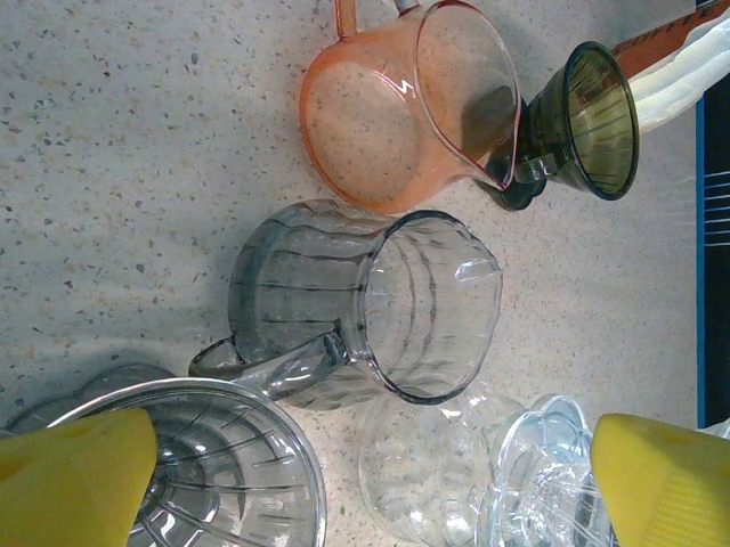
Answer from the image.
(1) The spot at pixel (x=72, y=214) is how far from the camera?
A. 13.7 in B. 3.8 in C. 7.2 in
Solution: C
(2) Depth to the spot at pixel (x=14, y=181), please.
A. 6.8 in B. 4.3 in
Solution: A
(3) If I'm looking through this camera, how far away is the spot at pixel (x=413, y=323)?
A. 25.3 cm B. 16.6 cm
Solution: A
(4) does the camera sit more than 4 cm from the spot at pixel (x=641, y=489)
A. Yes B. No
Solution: A
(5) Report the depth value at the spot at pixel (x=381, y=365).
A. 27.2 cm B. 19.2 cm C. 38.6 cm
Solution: A
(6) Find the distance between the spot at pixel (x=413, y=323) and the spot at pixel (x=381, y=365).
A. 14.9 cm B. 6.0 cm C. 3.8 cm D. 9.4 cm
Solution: C
